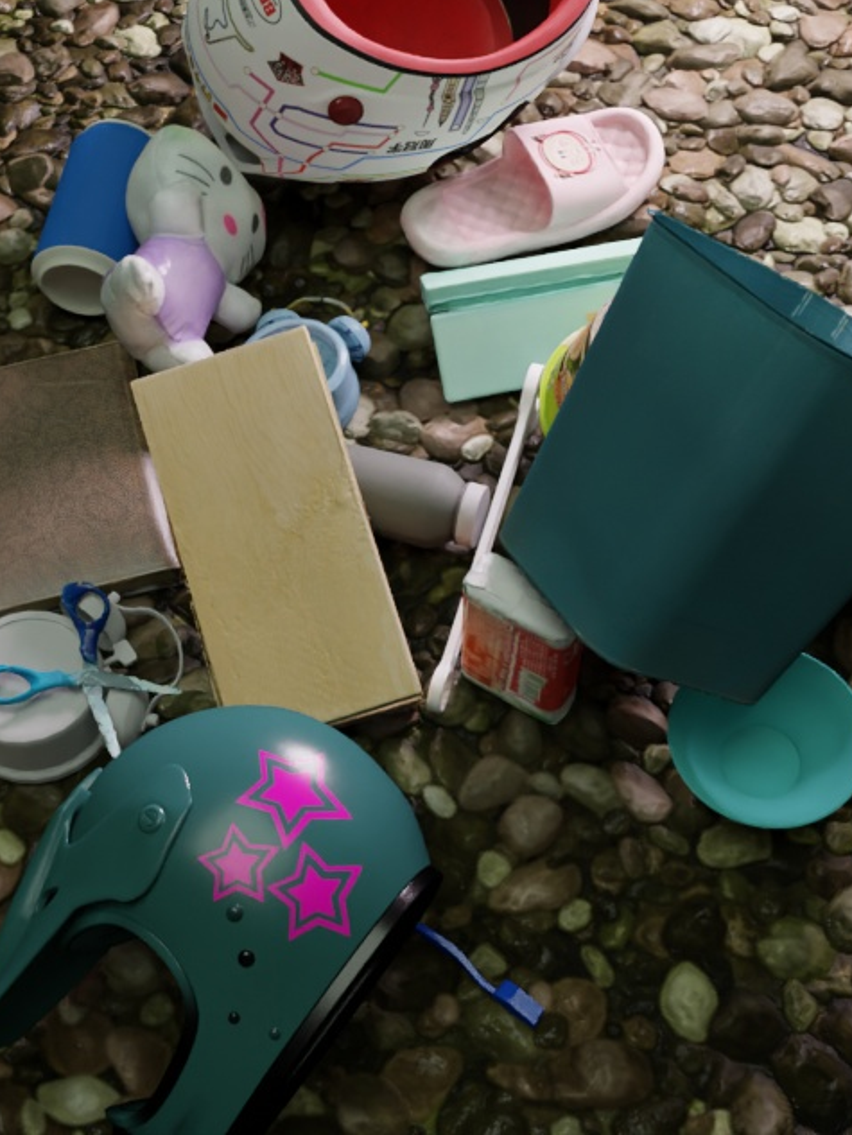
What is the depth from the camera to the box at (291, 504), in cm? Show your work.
Edges: (227, 349), (337, 724)
Physical span parallel to the image plane ≈ 25.2 cm
Span in the image = √((337 − 227)² + (724 − 349)²) = 391 px
Focal length ≈ 1650 px
Distance from the camera = focal length × physical span ÷ span in the image = 1650 × 25.2 ÷ 391 = 106.3 cm
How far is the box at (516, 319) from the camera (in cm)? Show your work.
Edges: (420, 282), (639, 245)
Physical span parallel to the image plane ≈ 16.6 cm
Span in the image = √((639 − 420)² + (282 − 245)²) = 222 px
Distance from the camera = focal length × physical span ÷ span in the image = 1650 × 16.6 ÷ 222 = 123.4 cm
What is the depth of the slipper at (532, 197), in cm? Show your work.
Edges: (399, 220), (664, 154)
Physical span parallel to the image plane ≈ 21.3 cm
Span in the image = √((664 − 399)² + (220 − 154)²) = 273 px
Distance from the camera = focal length × physical span ÷ span in the image = 1650 × 21.3 ÷ 273 = 128.7 cm
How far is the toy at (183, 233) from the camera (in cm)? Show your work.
Edges: (211, 140), (153, 370)
Physical span parallel to the image plane ≈ 17.6 cm
Span in the image = √((211 − 153)² + (370 − 140)²) = 237 px
Distance from the camera = focal length × physical span ÷ span in the image = 1650 × 17.6 ÷ 237 = 122.5 cm
